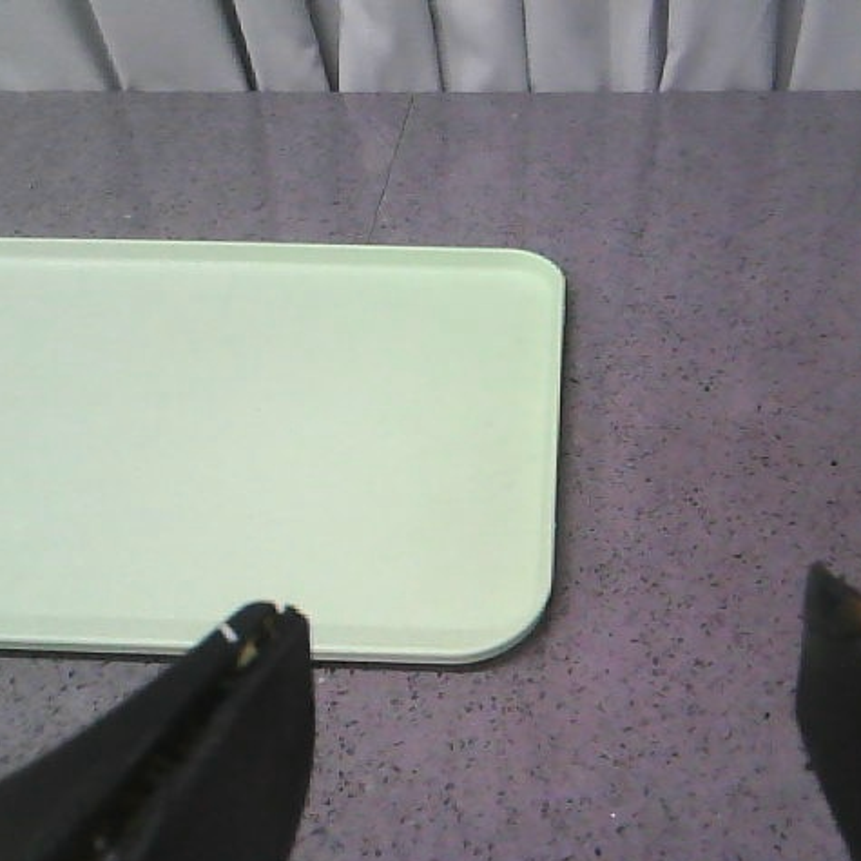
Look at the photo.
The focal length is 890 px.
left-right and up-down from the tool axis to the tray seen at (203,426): left 0.153 meters, down 0.077 meters
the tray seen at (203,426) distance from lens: 0.406 meters
